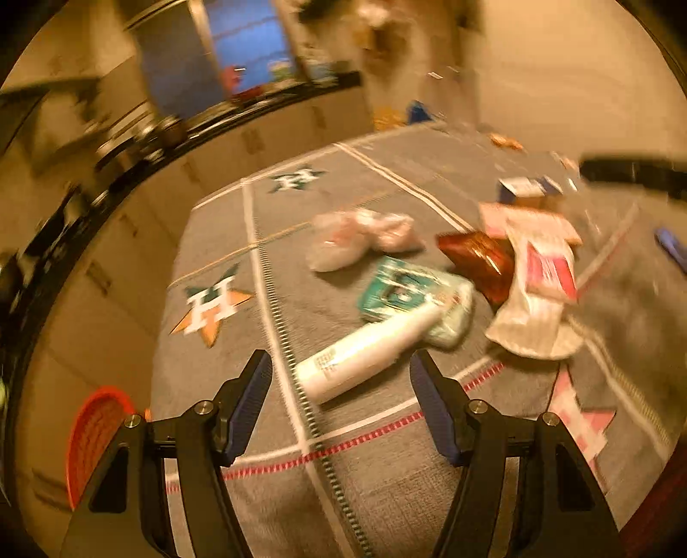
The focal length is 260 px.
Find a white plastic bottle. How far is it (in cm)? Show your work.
Location: (370, 349)
Edge pixels: (362, 326), (386, 367)
Size in pixels = sqrt((386 - 362)^2 + (367 - 326)^2) = 48 px
Physical size: about 2.9 cm
Distance from the camera = focal length * physical size / size in pixels = 260 * 2.9 / 48 = 15.7 cm
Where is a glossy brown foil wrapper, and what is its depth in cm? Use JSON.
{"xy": [478, 258], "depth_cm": 17.9}
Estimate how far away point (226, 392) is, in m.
0.082
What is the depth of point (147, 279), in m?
1.027
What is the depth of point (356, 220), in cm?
21.4
